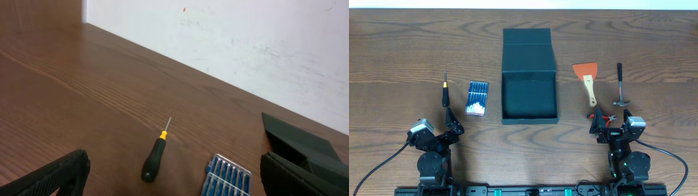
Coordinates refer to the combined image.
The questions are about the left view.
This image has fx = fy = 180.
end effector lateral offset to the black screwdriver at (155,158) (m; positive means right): -0.030
